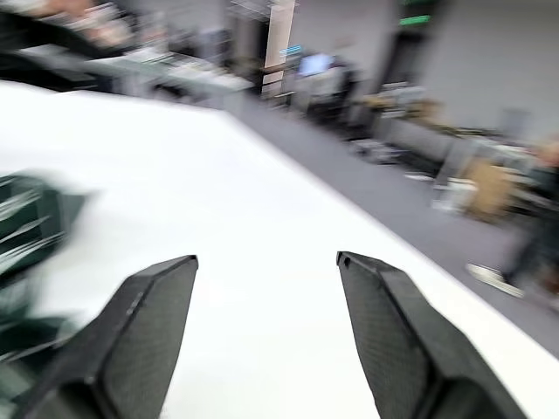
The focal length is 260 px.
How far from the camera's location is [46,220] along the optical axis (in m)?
0.235

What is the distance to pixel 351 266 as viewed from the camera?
9.2 centimetres

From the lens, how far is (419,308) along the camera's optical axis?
0.201 feet

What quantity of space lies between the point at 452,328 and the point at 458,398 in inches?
0.54

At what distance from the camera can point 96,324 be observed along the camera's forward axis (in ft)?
0.189

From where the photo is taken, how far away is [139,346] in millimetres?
61

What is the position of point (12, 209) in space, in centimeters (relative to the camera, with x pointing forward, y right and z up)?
(22.3, -22.6, 1.4)

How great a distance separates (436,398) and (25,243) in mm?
288

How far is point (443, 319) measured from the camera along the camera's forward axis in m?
0.059

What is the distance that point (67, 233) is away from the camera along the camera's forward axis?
243mm

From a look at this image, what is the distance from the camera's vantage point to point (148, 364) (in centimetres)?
6.5

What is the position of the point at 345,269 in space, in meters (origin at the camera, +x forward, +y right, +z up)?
(0.099, 0.025, -0.016)

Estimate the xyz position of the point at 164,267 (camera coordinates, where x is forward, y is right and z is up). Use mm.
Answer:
(80, -34, -13)

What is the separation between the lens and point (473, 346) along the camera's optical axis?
0.182ft
